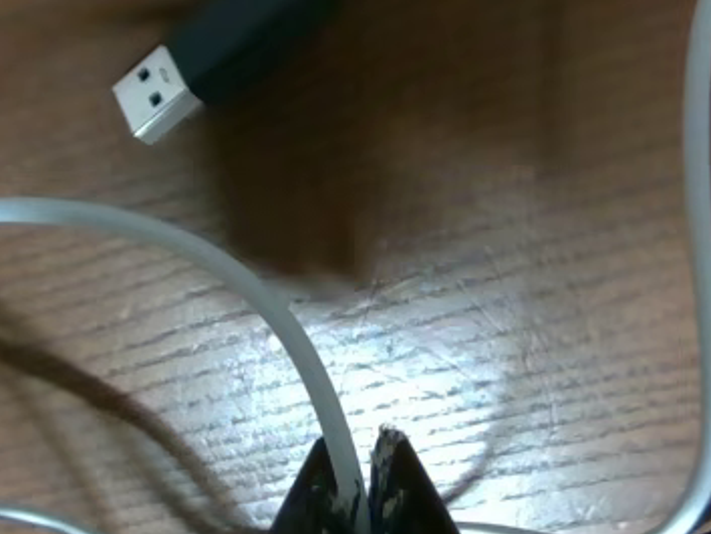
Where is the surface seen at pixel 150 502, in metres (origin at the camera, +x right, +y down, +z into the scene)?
(-0.044, 0.051, 0.139)

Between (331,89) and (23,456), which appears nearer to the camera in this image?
(331,89)

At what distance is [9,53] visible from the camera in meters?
0.114

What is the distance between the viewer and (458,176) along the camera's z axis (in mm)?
117

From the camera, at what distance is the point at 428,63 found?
4.41 inches

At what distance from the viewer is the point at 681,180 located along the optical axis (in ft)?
0.381

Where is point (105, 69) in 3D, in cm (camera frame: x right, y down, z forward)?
(-4.4, -3.5, 11.4)

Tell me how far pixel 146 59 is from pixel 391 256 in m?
0.056

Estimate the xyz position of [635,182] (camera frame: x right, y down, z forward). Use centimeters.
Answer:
(5.0, -1.5, 11.7)

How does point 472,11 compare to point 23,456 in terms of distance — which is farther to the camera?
point 23,456

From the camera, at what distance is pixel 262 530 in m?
0.141

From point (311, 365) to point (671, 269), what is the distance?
6.9 centimetres

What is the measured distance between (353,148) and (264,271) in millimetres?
28

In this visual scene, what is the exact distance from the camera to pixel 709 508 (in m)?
0.135

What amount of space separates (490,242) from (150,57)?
6.9cm

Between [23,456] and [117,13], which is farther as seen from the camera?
[23,456]

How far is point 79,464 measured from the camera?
0.137m

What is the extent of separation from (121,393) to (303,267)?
0.152 feet

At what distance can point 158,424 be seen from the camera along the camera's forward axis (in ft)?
0.439

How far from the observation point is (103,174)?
119 mm
